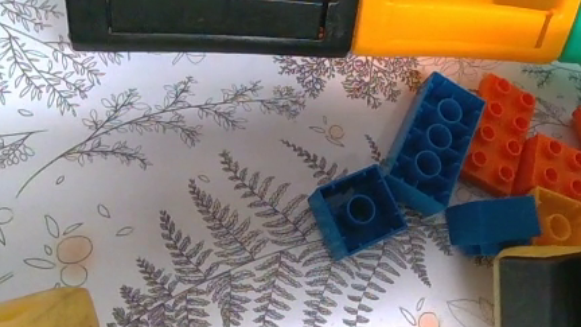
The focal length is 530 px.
- A horizontal scan of the image sees the red-orange lego near x=492, y=159 before the blue lego near x=355, y=209. At which edge, right or left, does the scan finish?
- left
- Sweeping across the picture rightward, which of the red-orange lego near x=492, y=159 or the blue lego near x=355, y=209 gets touched last?
- the red-orange lego
